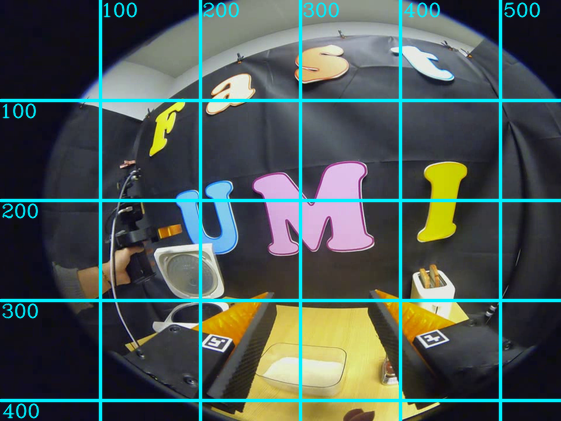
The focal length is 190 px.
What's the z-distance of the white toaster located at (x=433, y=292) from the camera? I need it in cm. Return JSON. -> {"answer_cm": 36.5}
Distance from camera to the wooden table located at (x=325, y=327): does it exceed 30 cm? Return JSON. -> {"answer": true}
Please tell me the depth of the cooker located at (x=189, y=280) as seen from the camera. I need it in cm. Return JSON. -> {"answer_cm": 58.4}
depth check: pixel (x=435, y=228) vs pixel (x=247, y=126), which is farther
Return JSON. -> {"answer": "pixel (x=247, y=126)"}
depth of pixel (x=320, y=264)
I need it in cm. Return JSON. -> {"answer_cm": 61.2}
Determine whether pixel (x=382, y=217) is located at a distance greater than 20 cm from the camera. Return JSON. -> {"answer": true}
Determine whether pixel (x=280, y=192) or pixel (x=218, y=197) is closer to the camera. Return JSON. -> {"answer": "pixel (x=280, y=192)"}
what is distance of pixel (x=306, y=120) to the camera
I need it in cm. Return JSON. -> {"answer_cm": 52.3}
